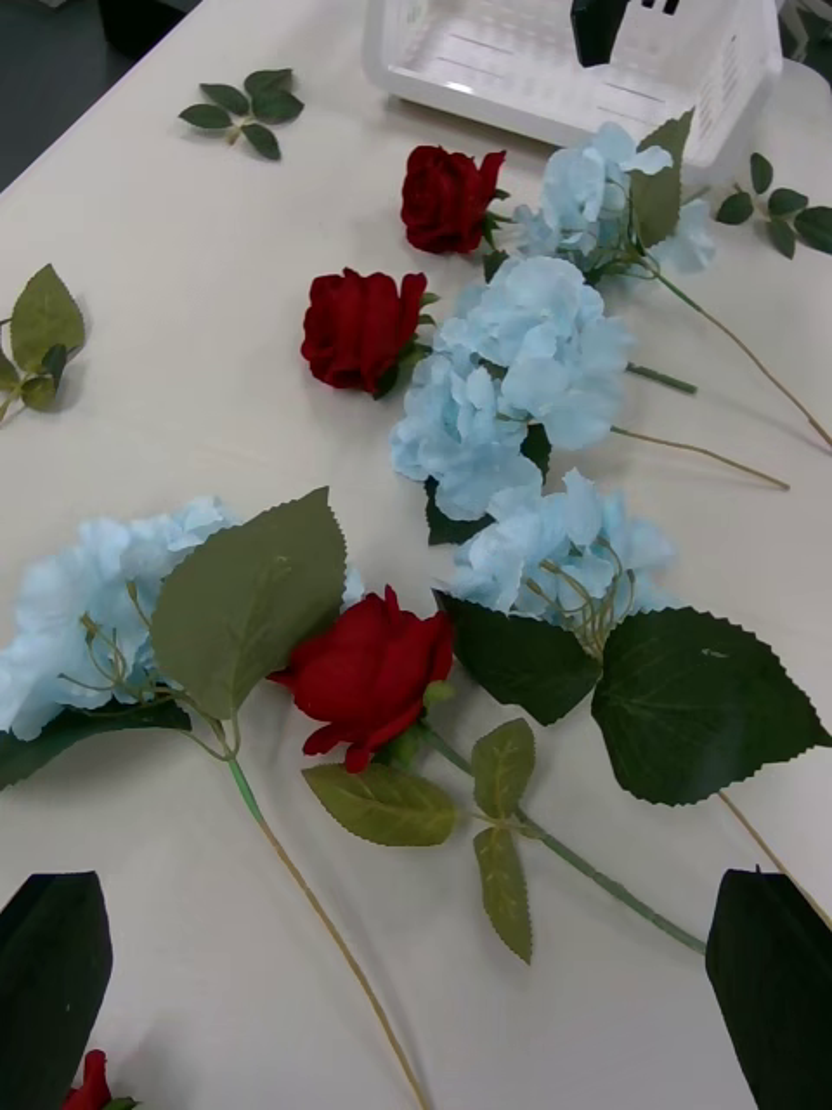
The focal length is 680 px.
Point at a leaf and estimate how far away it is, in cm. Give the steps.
Location: (671, 706)
Edges: (604, 735), (777, 661)
Span in pixels = sqrt((777 - 604)^2 + (735 - 661)^2) = 188 px
Real span: about 8.0 cm
Distance = focal length * real span / span in pixels = 680 * 8.0 / 188 = 28.9 cm
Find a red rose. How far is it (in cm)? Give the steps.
Location: (373, 672)
Edges: (327, 631), (411, 723)
Span in pixels = sqrt((411 - 327)^2 + (723 - 631)^2) = 125 px
Real span: about 5.6 cm
Distance = focal length * real span / span in pixels = 680 * 5.6 / 125 = 30.5 cm
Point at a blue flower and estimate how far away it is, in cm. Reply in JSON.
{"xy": [51, 656], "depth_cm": 28.4}
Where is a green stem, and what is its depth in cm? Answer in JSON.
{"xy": [432, 737], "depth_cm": 35.0}
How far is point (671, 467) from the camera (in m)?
0.480
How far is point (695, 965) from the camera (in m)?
0.322
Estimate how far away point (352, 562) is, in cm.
40.0
